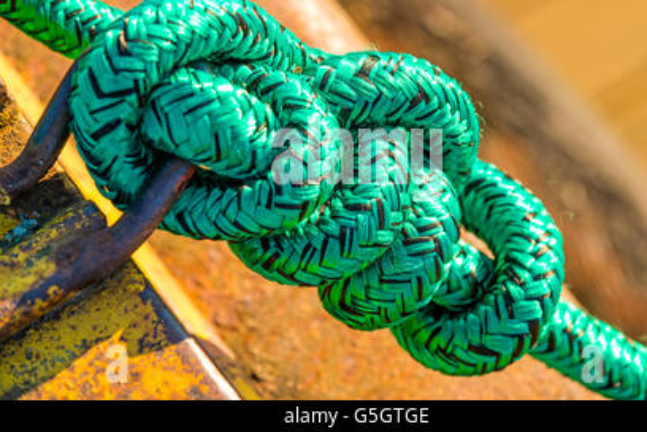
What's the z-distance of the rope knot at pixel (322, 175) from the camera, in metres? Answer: Its depth is about 0.326 m.
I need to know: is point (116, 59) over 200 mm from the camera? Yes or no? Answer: Yes
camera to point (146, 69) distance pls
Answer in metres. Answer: It's roughly 0.313 m from the lens.
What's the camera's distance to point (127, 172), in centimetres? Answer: About 31.5 cm.
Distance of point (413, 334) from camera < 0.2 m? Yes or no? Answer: No
